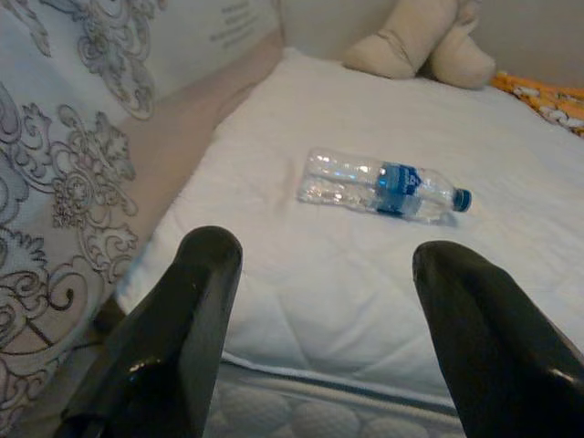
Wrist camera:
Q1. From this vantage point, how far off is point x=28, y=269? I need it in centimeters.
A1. Point x=28, y=269 is at a depth of 22.7 cm.

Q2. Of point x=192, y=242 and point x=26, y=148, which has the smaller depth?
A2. Out of point x=192, y=242 and point x=26, y=148, closest to the camera is point x=192, y=242.

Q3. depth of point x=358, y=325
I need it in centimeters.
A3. From the viewpoint of this photo, point x=358, y=325 is 35.7 cm away.

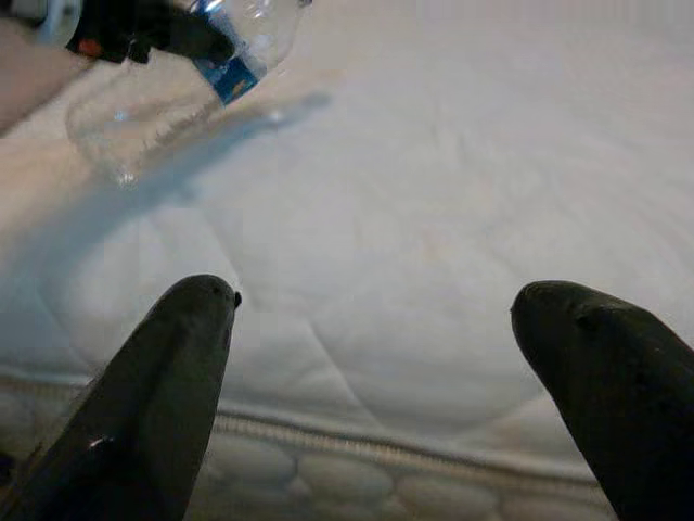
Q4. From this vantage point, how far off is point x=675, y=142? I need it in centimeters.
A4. Point x=675, y=142 is at a depth of 31.2 cm.

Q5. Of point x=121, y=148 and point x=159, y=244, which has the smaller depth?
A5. Out of point x=121, y=148 and point x=159, y=244, closest to the camera is point x=159, y=244.

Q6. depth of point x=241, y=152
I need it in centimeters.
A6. From the viewpoint of this photo, point x=241, y=152 is 33.0 cm away.

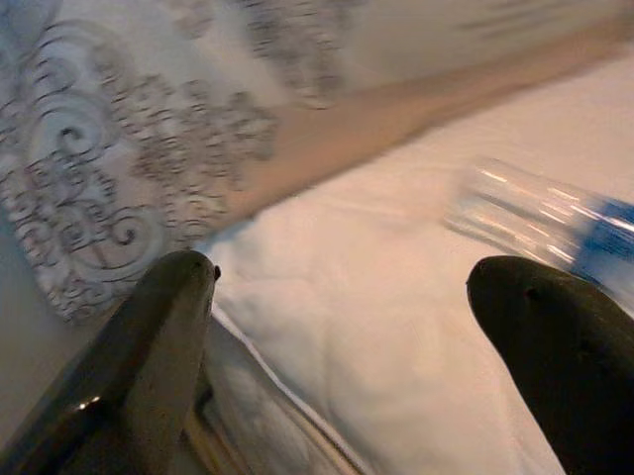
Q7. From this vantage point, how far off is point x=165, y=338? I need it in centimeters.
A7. Point x=165, y=338 is at a depth of 6.9 cm.

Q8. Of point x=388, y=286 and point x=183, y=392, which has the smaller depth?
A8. Out of point x=388, y=286 and point x=183, y=392, closest to the camera is point x=183, y=392.

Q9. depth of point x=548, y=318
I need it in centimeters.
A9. From the viewpoint of this photo, point x=548, y=318 is 7.3 cm away.

